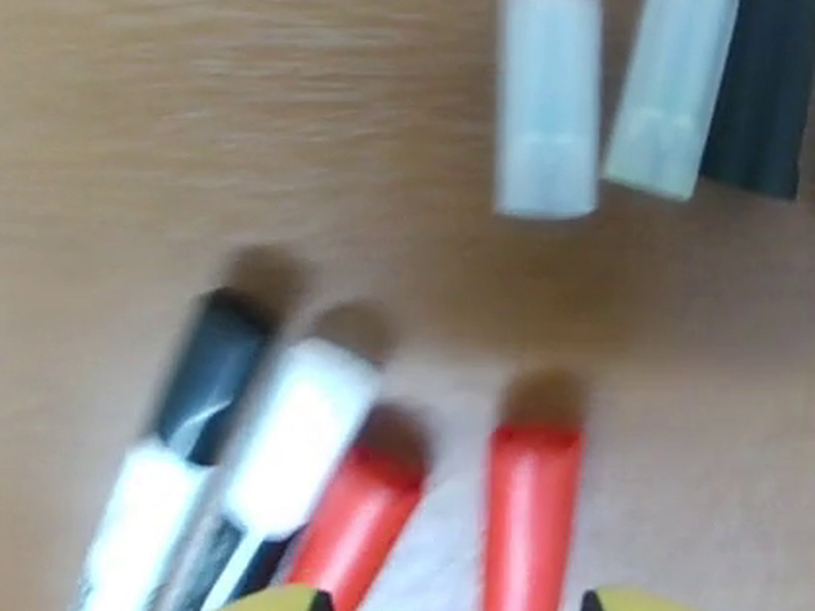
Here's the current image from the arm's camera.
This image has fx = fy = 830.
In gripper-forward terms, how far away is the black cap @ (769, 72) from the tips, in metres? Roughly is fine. Around 0.06 m.
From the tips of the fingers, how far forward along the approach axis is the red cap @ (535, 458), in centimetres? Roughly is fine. Around 4 cm.
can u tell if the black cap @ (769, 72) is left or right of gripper Right.
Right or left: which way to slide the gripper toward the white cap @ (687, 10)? Right.
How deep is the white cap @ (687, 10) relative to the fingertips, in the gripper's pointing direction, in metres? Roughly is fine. Around 0.07 m.
